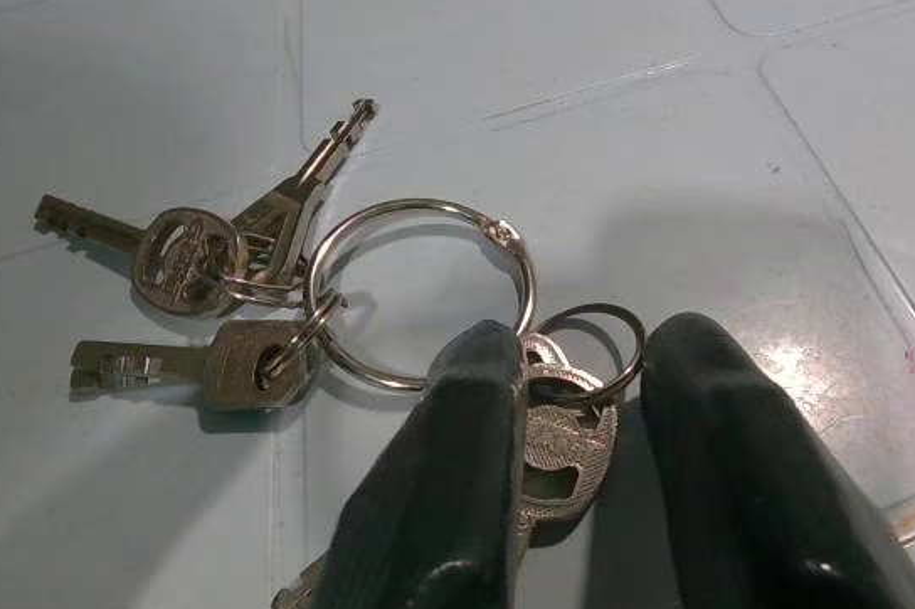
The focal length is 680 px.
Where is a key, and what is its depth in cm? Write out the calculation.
Location: (226, 365)
Endpoints: (71, 365), (310, 365)
Size in the image = 310 − 71 = 239 px
Real size ≈ 4.0 cm
Depth = focal length × real size ÷ size in the image = 680 × 4.0 ÷ 239 = 11.4 cm
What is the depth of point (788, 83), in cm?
14.6
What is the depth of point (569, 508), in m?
0.095
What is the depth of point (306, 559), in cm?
9.9
